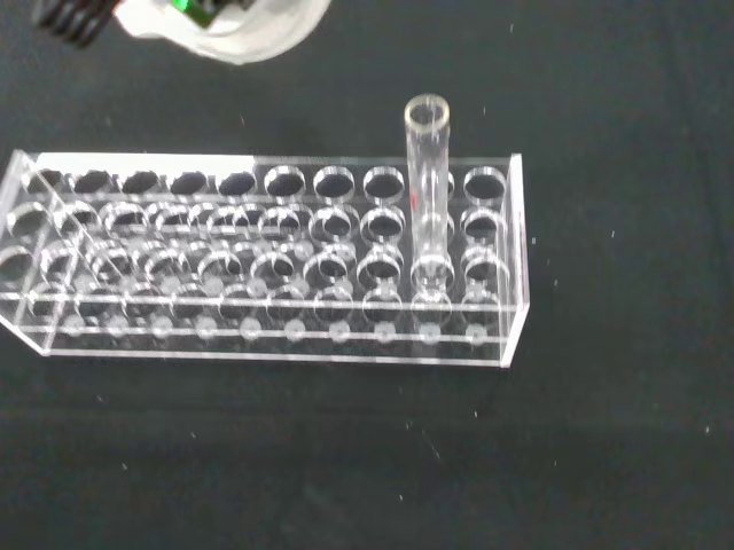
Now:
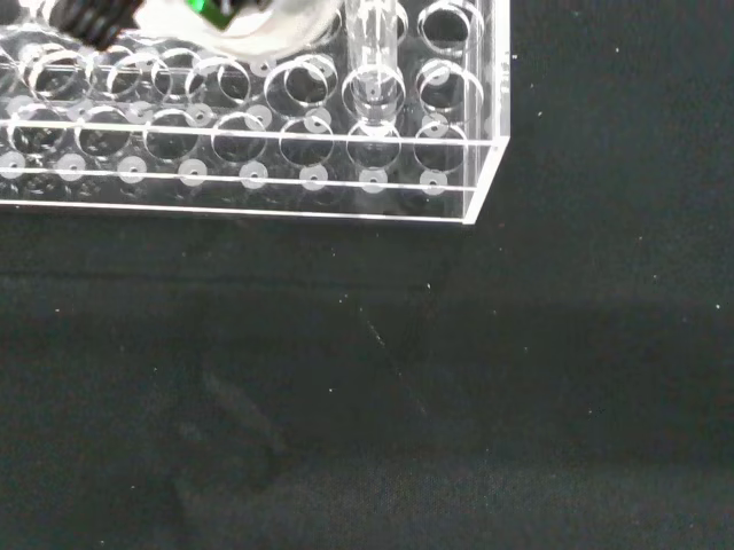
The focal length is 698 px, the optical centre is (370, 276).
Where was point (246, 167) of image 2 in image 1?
[333, 325]
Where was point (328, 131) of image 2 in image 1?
[397, 299]
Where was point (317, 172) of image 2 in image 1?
[387, 328]
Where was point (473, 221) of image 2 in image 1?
[508, 364]
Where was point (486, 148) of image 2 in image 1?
[514, 311]
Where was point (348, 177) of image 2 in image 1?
[410, 330]
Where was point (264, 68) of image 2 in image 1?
[351, 256]
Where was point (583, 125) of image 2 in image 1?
[590, 290]
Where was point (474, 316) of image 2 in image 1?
[513, 439]
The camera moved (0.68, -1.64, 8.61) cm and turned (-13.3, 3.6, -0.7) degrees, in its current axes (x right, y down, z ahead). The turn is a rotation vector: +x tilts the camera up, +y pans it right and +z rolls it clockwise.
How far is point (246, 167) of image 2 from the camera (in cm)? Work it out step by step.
Same point in image 1: (333, 325)
Lens distortion: small
Without the rotation = (333, 325) rotated by (13.3, -3.6, 0.7) degrees = (288, 161)
Shift in x = 288 - 246 = 42 px
Pixels from centre = 288 - 370 = -82 px
Depth = (focal length * move right - pixels from centre * move ahead) / shift = (698 * 0.68 - (-82) * 8.61) / 42 = (474.64 - (-706.02)) / 42 = 1180.66 / 42 = 28.1 cm
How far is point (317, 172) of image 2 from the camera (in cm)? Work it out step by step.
Same point in image 1: (387, 328)
Lens distortion: small
Without the rotation = (387, 328) rotated by (13.3, -3.6, 0.7) degrees = (343, 165)
Shift in x = 343 - 317 = 26 px
Pixels from centre = 343 - 370 = -27 px
Depth = (focal length * move right - pixels from centre * move ahead) / shift = (698 * 0.68 - (-27) * 8.61) / 26 = (474.64 - (-232.47)) / 26 = 707.11 / 26 = 27.2 cm
